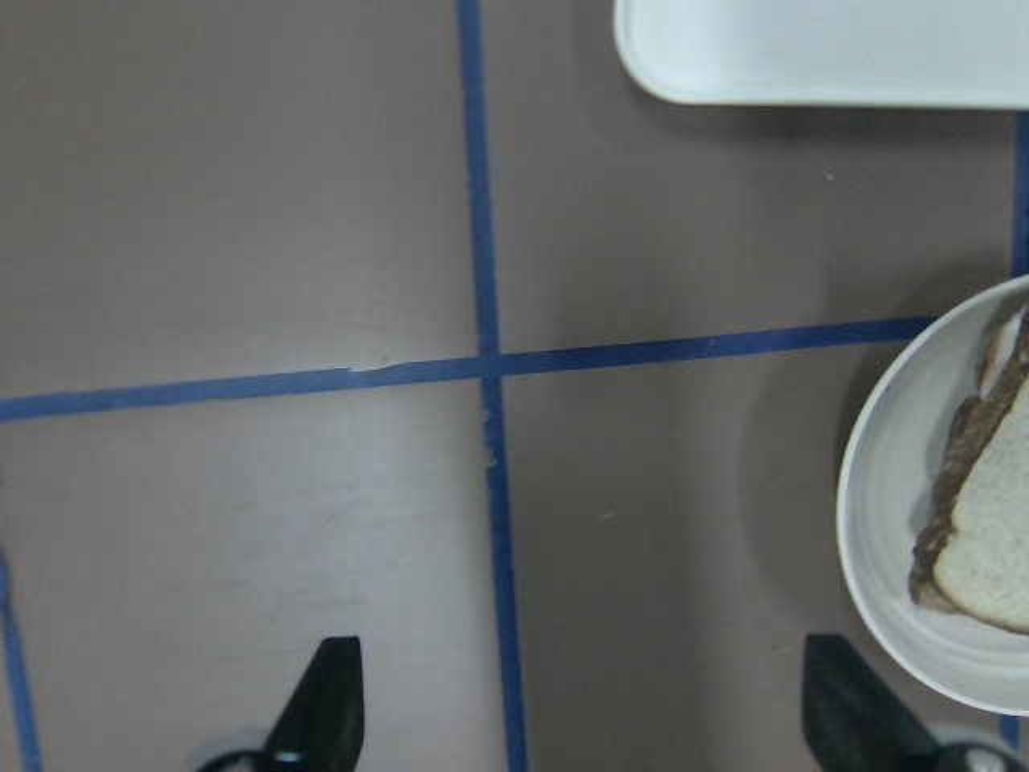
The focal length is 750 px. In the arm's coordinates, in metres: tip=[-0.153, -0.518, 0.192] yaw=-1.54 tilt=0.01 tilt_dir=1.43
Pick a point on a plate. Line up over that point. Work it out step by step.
Plate: at (970, 660)
Going straight down, the gripper lands at: (551, 466)
Offset right in the picture ≈ 0.193 m
Offset up in the picture ≈ -0.093 m
Picture right, in the arm's axes = (cos(yaw), sin(yaw)) = (cos(-1.54), sin(-1.54)) = (0.031, -1.000)
Picture up, in the arm's axes = (-sin(yaw), cos(yaw)) = (1.000, 0.031)
Move = offset right * picture right + offset up * picture up = 0.193 * (0.031, -1.000) + (-0.093) * (1.000, 0.031) = (-0.087, -0.196) m
Target = tip + move = (-0.153, -0.518) + (-0.087, -0.196) = (-0.240, -0.714) m
Length of the move = sqrt((-0.087)^2 + (-0.196)^2) = 0.214 m
Lined up to begin with (within 0.02 m)? 0.214 >= 0.02, so no
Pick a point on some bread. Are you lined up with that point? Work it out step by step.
Bread: at (970, 570)
Going straight down, the gripper lands at: (551, 466)
Offset right in the picture ≈ 0.179 m
Offset up in the picture ≈ -0.043 m
Picture right, in the arm's axes = (cos(yaw), sin(yaw)) = (cos(-1.54), sin(-1.54)) = (0.031, -1.000)
Picture up, in the arm's axes = (-sin(yaw), cos(yaw)) = (1.000, 0.031)
Move = offset right * picture right + offset up * picture up = 0.179 * (0.031, -1.000) + (-0.043) * (1.000, 0.031) = (-0.037, -0.180) m
Target = tip + move = (-0.153, -0.518) + (-0.037, -0.180) = (-0.190, -0.698) m
Length of the move = sqrt((-0.037)^2 + (-0.180)^2) = 0.184 m
Lined up (within 0.02 m)? 0.184 >= 0.02, so no
